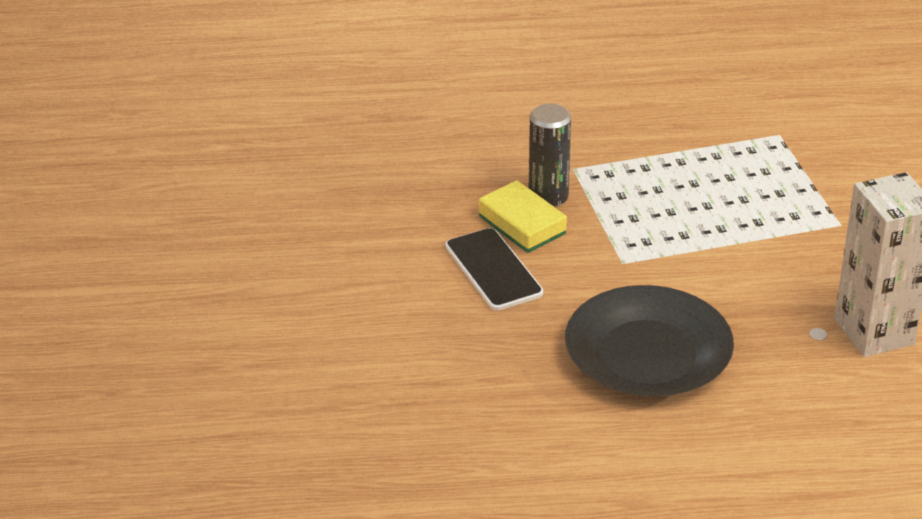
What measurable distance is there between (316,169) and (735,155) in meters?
0.57

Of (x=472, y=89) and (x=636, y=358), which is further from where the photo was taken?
(x=472, y=89)

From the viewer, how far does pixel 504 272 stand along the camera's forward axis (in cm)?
238.7

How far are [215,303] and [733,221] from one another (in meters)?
0.67

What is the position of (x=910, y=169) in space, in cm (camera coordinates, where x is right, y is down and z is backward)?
(60.2, -12.1, -256.2)

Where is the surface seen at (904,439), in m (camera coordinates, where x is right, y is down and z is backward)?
(0.500, 0.203, -2.161)

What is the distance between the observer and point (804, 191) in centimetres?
252.5

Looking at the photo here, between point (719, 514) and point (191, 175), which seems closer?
point (719, 514)

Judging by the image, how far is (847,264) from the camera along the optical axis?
2.26m

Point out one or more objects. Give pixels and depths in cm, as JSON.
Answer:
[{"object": "coin", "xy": [817, 334], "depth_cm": 229.9}, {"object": "box", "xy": [882, 265], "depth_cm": 218.2}]

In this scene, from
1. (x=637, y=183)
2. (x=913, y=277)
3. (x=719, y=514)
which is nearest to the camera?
(x=719, y=514)

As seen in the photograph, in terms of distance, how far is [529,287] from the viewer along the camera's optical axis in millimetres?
2362

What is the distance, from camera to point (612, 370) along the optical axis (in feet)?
7.38

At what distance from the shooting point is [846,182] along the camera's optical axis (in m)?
2.54

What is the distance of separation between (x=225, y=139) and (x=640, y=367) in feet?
2.35

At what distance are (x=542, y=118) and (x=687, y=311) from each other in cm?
31.6

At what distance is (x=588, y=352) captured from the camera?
2266mm

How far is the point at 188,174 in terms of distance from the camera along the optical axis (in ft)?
8.43
